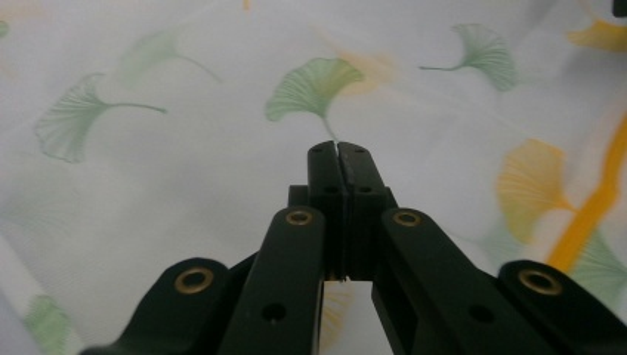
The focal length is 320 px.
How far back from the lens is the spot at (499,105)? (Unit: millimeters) 181 mm.
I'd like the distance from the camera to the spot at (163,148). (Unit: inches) 6.3 in.
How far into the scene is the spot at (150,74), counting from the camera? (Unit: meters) 0.178 m.
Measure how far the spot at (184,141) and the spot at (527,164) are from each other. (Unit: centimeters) 17.8 cm.
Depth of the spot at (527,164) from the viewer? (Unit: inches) 6.6 in.
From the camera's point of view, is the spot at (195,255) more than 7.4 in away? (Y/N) N.
